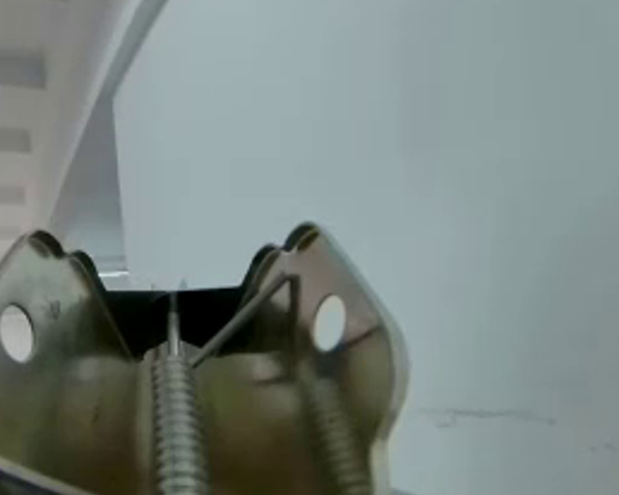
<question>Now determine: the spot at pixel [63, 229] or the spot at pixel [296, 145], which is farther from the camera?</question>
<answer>The spot at pixel [63, 229]</answer>
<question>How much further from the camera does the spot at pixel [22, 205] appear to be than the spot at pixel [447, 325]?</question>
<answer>12.2ft</answer>
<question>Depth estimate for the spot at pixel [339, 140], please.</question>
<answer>1.7ft</answer>
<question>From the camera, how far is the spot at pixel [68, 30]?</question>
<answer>5.8ft</answer>
